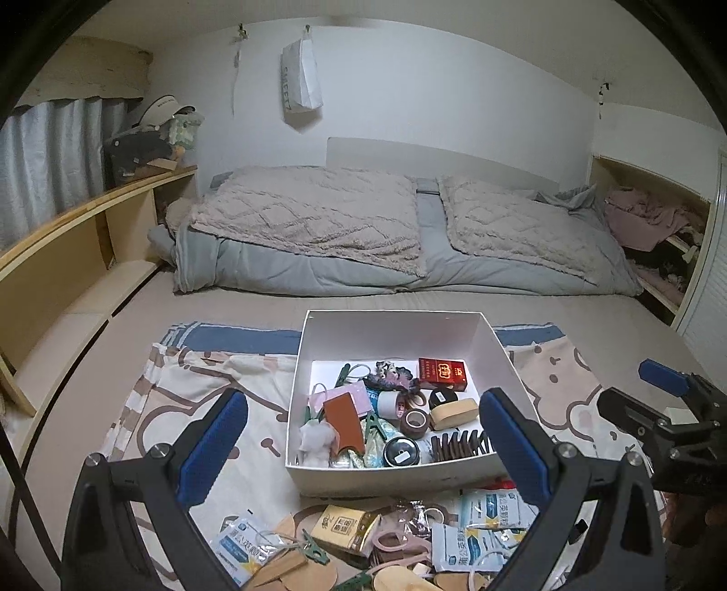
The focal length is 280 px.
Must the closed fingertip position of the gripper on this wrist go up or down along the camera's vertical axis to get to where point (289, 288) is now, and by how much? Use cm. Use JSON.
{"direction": "up", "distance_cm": 9.5}

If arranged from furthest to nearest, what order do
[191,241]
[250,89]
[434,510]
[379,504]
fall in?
[250,89], [191,241], [379,504], [434,510]

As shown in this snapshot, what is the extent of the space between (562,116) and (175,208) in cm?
173.8

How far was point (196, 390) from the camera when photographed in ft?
1.33

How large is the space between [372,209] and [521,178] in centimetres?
81.0

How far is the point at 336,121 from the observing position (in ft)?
2.95

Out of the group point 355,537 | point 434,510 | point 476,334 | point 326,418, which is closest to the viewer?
point 355,537

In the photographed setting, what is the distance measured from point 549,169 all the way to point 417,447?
1.42 m

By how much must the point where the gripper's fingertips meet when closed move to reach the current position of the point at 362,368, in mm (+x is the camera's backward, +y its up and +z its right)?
(-369, -69, 4)

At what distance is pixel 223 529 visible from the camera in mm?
227

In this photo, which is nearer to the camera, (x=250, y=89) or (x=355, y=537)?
(x=355, y=537)

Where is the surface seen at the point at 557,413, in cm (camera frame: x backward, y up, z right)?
(-41.4, -19.7, 37.9)

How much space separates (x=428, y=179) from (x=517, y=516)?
1108 millimetres

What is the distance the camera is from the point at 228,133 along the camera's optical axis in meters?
0.87

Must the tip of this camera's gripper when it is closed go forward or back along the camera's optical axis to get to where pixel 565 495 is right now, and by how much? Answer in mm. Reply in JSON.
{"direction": "back", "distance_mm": 86}

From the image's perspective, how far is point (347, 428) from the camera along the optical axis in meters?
0.37

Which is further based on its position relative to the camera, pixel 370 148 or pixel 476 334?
pixel 370 148

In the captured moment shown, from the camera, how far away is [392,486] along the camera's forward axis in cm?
28.1

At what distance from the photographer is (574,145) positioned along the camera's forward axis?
0.94 m

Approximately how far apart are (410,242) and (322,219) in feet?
0.86

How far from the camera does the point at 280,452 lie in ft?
1.17

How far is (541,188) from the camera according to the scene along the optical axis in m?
1.06

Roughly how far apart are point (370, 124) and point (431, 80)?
333 millimetres

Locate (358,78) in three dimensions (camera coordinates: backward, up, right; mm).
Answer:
(-797, 894, -8)

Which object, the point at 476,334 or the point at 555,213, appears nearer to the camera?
the point at 476,334

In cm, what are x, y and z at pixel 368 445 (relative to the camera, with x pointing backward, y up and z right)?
(-35.4, -18.5, 1.0)

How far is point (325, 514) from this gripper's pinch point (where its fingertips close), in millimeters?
254
